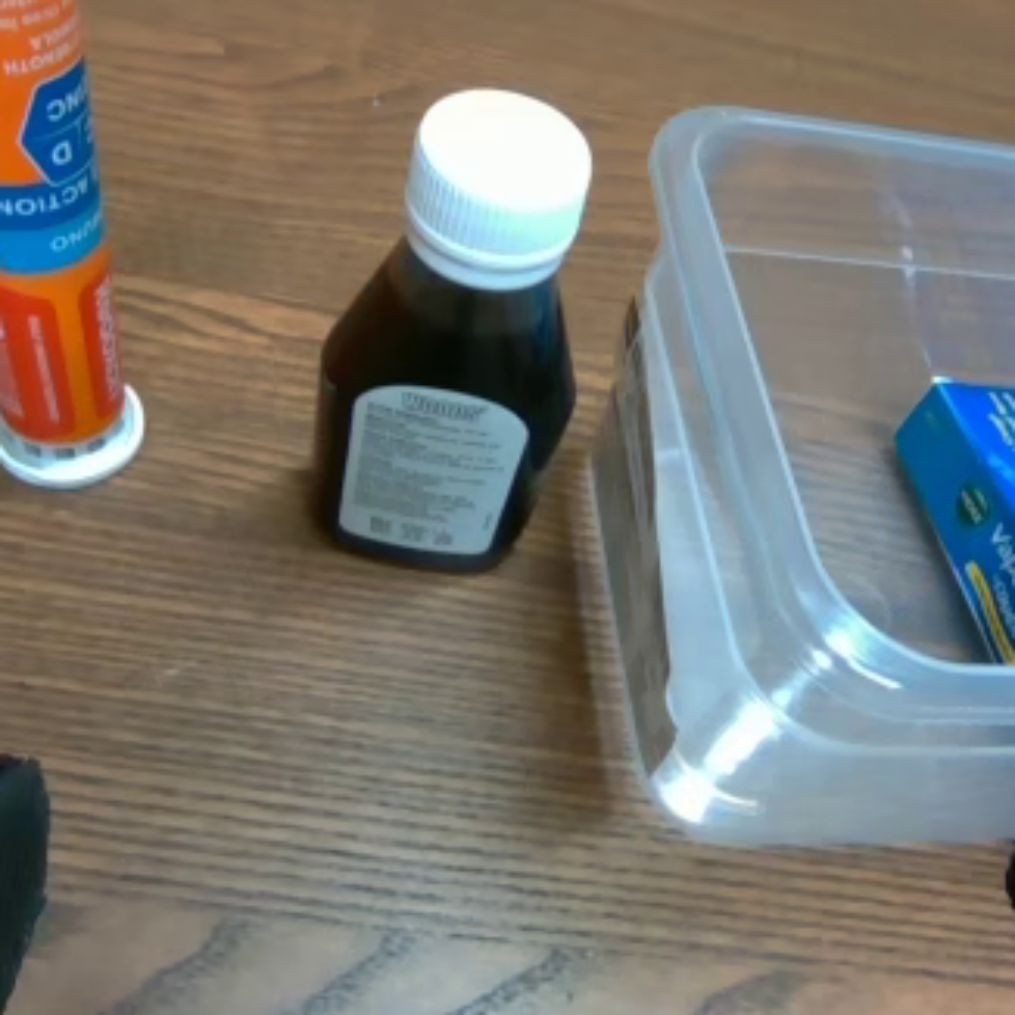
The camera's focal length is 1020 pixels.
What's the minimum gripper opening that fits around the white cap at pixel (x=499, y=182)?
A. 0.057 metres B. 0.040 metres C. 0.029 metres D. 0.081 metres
C. 0.029 metres

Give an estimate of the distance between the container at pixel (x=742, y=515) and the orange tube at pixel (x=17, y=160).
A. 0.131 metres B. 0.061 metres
A. 0.131 metres

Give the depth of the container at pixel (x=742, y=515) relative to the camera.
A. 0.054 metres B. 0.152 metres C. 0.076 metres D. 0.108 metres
B. 0.152 metres

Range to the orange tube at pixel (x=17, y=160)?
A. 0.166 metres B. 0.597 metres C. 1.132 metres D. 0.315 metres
A. 0.166 metres

